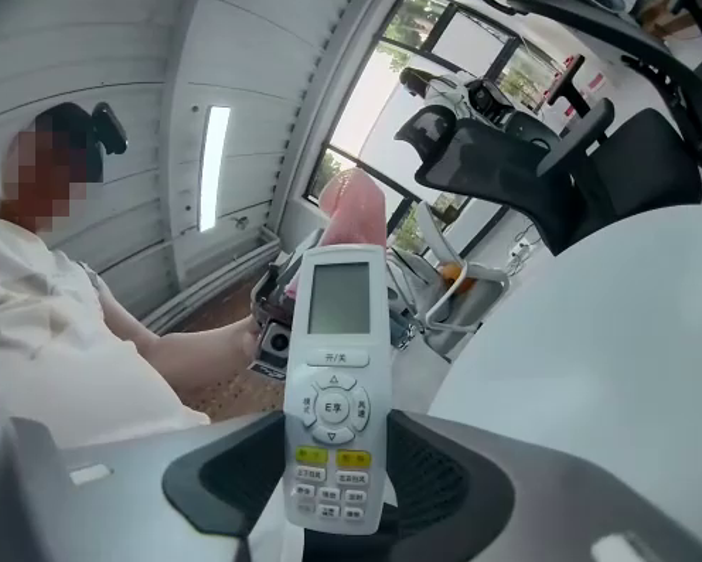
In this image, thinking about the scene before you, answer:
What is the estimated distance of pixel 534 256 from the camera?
126.2 cm

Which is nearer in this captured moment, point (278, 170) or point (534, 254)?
point (534, 254)

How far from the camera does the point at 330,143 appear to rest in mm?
2718

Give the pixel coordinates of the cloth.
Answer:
[354, 213]

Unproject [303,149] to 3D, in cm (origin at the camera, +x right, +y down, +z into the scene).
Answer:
(-60.1, -174.9, 260.6)

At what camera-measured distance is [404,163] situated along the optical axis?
253.4cm

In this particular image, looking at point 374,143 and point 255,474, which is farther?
point 374,143

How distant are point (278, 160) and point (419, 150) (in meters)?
2.498

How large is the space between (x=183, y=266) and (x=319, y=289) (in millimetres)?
2455

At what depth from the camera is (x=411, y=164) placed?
2.514 metres

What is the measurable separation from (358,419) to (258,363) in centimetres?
14.9

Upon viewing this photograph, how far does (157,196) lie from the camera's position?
1.386m

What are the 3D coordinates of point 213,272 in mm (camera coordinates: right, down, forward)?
(-1725, -143, 2404)

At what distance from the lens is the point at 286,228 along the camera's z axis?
11.111ft

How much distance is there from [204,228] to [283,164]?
156.1 centimetres

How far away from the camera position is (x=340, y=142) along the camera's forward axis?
2681mm

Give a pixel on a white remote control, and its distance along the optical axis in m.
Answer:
[336,390], 0.087 m

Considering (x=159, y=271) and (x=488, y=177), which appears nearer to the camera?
(x=488, y=177)

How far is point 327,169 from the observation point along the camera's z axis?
2910 millimetres
